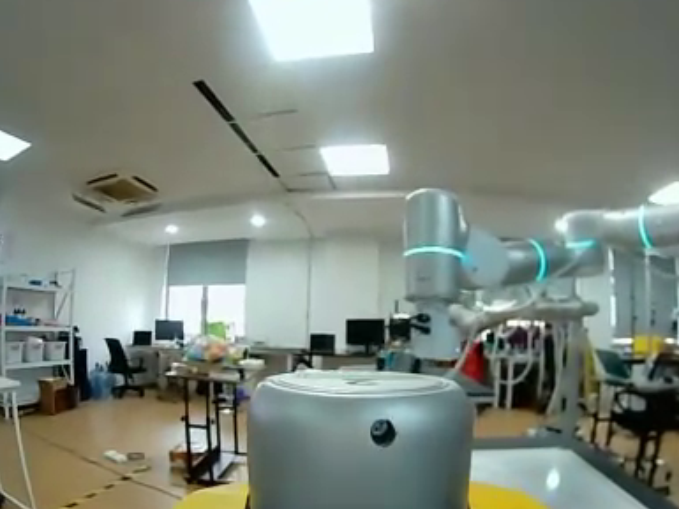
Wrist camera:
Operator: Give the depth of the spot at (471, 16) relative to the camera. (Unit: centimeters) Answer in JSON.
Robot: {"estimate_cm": 164.1}
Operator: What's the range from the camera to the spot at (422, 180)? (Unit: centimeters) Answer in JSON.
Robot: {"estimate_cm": 394.2}
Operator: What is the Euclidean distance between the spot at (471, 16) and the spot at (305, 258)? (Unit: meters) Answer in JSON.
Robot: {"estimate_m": 3.923}
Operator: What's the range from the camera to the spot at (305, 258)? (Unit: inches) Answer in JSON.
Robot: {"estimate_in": 202.2}
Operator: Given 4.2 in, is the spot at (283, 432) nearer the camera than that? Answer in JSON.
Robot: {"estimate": true}
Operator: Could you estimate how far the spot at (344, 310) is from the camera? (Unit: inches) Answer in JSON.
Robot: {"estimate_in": 192.5}
